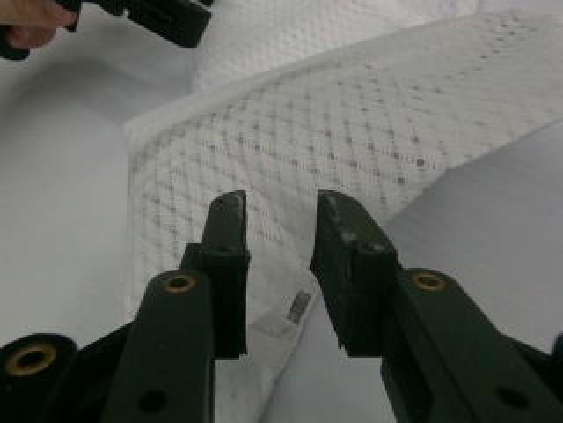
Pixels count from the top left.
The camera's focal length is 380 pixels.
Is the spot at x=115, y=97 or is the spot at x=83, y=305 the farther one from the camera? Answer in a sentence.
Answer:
From the camera's viewpoint, the farther of the spot at x=115, y=97 and the spot at x=83, y=305 is the spot at x=115, y=97.
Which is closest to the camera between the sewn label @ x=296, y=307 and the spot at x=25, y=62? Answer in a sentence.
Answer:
Looking at the sewn label @ x=296, y=307 and the spot at x=25, y=62, what sits nearer the lens is the sewn label @ x=296, y=307.
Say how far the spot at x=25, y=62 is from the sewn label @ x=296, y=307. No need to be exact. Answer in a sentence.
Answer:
From the spot at x=25, y=62 to the sewn label @ x=296, y=307 it is 0.30 meters.
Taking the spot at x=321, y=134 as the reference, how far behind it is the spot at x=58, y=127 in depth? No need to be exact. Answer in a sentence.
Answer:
The front-to-back separation from the spot at x=321, y=134 back to the spot at x=58, y=127 is 0.12 meters.
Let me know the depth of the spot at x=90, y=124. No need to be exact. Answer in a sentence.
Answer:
Seen from the camera, the spot at x=90, y=124 lies at a depth of 0.25 meters.
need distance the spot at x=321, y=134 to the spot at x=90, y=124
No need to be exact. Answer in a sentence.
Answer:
Going straight from the spot at x=321, y=134 to the spot at x=90, y=124 covers 0.19 meters.
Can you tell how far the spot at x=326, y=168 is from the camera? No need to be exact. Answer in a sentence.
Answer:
In this image, the depth of the spot at x=326, y=168 is roughly 0.14 meters.
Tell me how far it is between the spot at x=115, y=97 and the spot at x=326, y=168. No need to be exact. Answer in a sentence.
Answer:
A string stretched from the spot at x=115, y=97 to the spot at x=326, y=168 would measure 0.19 meters.
